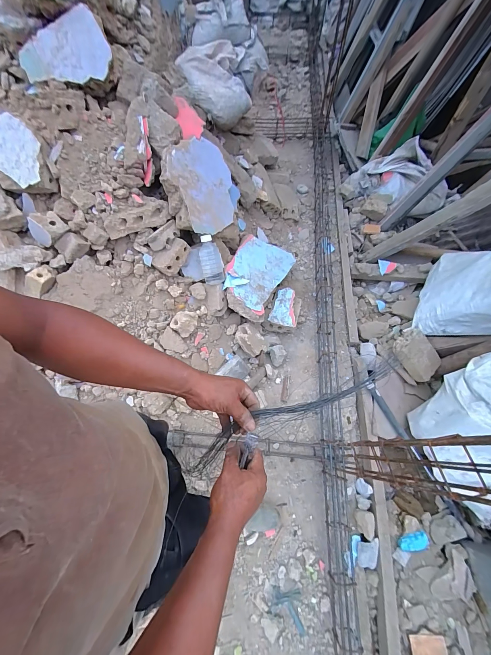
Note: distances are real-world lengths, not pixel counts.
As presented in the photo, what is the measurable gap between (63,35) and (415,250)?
190.6 cm

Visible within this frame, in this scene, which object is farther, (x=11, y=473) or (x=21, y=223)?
(x=21, y=223)

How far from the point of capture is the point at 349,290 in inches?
65.10

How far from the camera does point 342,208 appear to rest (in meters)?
2.047

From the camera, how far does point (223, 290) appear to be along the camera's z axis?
1289mm

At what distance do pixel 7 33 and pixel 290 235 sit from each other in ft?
4.880

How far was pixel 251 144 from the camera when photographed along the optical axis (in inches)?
68.04

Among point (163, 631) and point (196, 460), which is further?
point (196, 460)

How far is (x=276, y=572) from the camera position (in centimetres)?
106.1

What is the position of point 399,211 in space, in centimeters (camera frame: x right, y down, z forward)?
(106.5, -81.3, 187.2)

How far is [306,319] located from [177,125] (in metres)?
1.078

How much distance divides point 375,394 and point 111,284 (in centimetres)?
130.4

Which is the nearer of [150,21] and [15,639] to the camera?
[15,639]

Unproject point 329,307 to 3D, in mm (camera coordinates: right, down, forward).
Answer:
(485, -122, 1567)

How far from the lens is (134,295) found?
1.213 m

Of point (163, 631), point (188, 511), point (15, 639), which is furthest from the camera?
point (188, 511)

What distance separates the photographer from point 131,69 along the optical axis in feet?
3.166

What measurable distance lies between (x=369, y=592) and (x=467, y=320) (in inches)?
47.14

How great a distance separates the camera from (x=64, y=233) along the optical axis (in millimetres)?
1068

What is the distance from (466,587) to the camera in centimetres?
100.4

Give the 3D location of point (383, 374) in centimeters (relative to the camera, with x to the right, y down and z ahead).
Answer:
(71.0, 23.9, 140.3)

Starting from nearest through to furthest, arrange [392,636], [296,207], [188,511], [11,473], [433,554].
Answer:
[11,473] → [188,511] → [392,636] → [433,554] → [296,207]

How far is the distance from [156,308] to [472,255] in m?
1.550
